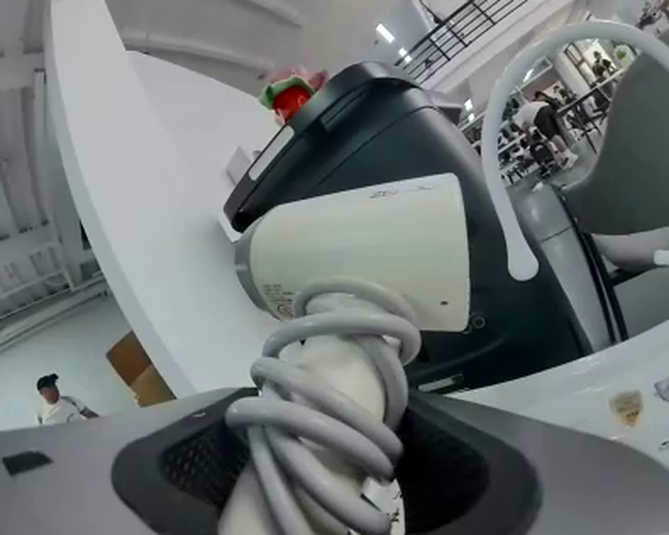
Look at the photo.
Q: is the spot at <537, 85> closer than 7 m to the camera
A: Yes.
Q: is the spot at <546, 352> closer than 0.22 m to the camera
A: No.
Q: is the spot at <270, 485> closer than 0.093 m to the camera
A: Yes.
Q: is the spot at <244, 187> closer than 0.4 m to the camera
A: No.
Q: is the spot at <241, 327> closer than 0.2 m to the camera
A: No.
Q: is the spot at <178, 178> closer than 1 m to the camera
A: Yes.
